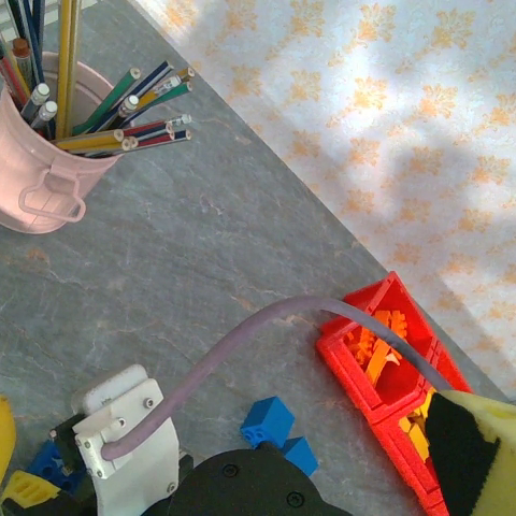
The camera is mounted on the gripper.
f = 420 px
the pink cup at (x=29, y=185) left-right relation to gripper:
left
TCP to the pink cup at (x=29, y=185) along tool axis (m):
0.232
